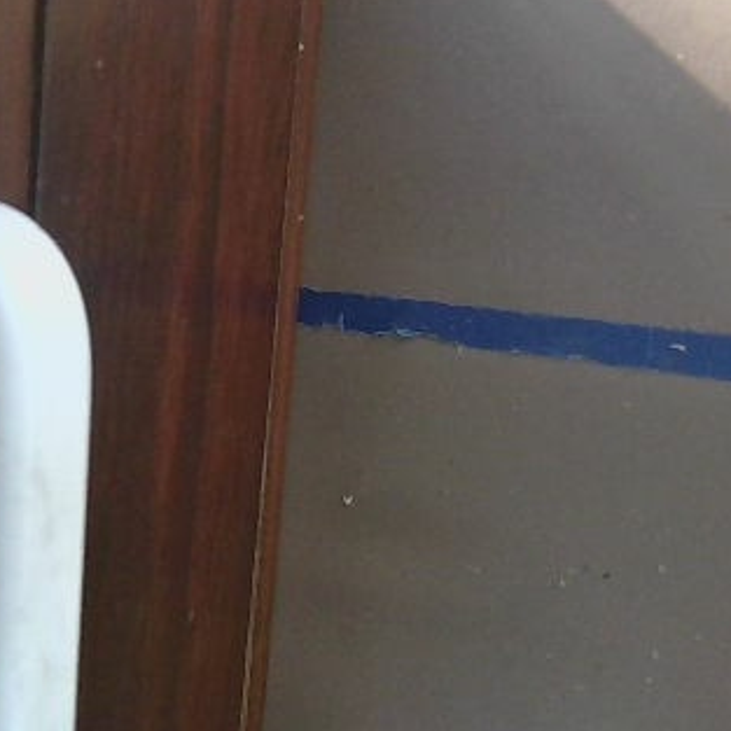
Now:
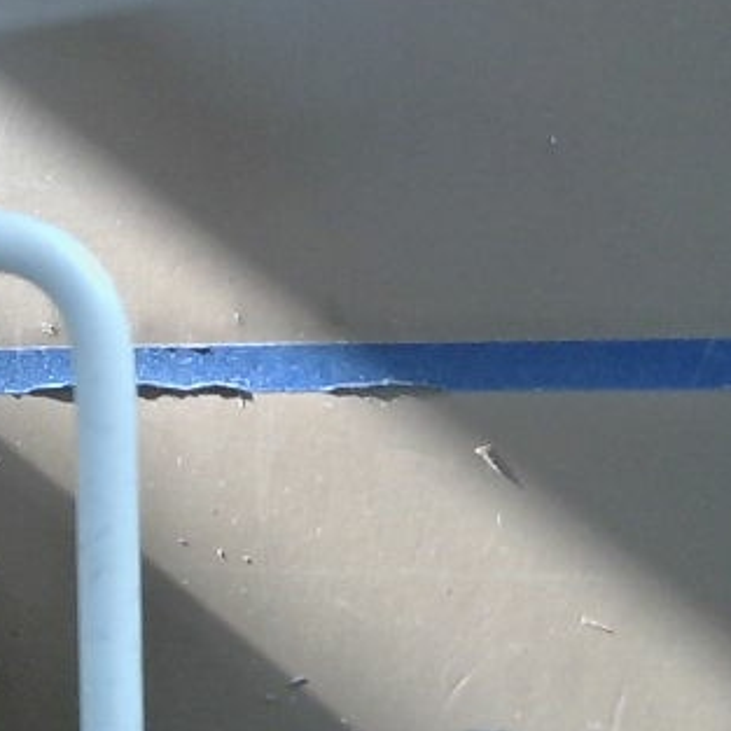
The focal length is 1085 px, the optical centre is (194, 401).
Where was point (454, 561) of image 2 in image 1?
out of view
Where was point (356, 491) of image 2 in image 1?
out of view
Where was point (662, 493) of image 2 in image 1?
out of view
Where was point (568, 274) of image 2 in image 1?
out of view
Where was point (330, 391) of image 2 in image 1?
out of view
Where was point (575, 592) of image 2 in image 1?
out of view
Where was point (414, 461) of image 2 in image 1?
out of view
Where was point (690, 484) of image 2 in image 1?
out of view
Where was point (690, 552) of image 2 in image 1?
out of view
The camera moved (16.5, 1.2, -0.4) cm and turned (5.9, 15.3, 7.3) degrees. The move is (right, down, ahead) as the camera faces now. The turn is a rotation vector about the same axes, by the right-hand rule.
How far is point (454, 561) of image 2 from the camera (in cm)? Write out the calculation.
In image 1: out of view, so can't triangulate
Estimated depth ≈ 22.2 cm
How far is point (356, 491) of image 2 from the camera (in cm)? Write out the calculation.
In image 1: out of view, so can't triangulate
Estimated depth ≈ 22.5 cm
